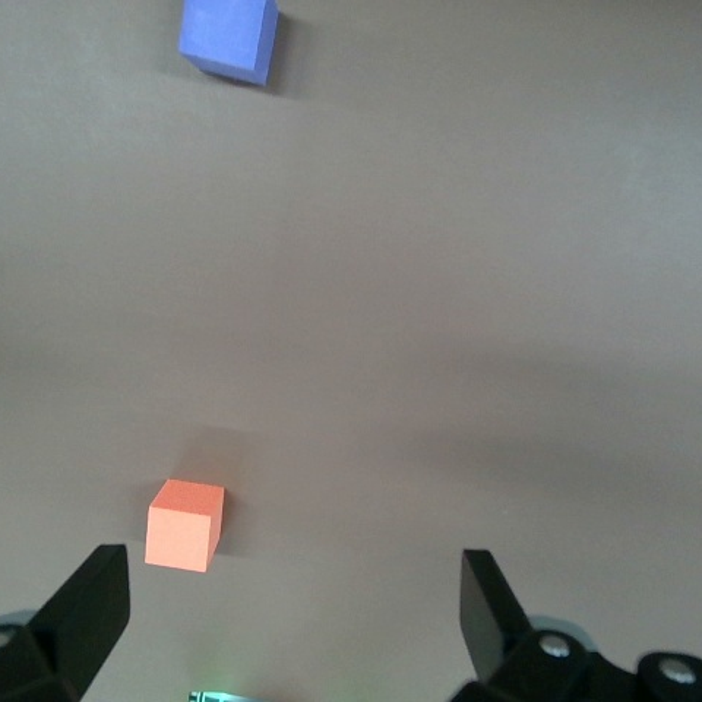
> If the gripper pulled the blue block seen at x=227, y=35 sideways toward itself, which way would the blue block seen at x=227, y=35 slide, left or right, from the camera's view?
right
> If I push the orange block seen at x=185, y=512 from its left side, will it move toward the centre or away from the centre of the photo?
toward the centre
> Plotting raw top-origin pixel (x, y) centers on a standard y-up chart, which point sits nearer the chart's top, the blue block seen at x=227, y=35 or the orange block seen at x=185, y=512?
the orange block
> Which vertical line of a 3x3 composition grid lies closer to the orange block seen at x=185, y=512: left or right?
left
